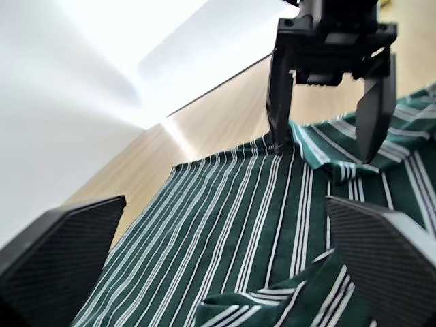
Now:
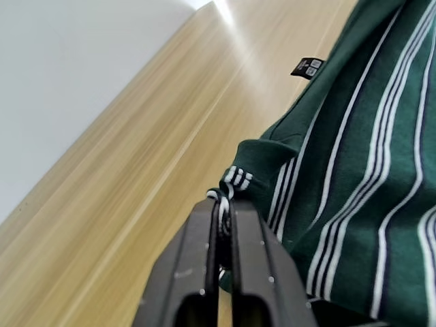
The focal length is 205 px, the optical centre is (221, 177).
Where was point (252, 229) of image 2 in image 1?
moved
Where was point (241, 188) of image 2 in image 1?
moved
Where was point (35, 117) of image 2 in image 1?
out of view
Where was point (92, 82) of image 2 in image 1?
[26, 183]
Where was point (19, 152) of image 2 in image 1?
out of view
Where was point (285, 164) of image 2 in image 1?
moved
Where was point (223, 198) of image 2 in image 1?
moved
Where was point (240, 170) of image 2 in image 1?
moved
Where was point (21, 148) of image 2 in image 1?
out of view
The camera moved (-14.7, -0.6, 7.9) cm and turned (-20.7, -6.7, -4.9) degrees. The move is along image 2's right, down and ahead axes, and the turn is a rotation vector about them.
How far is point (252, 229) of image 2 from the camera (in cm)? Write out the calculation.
Match in image 1: it moved, so can't triangulate
Depth: about 6.2 cm
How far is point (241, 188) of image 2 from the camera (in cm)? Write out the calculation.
Match in image 1: it moved, so can't triangulate
Depth: about 8.3 cm
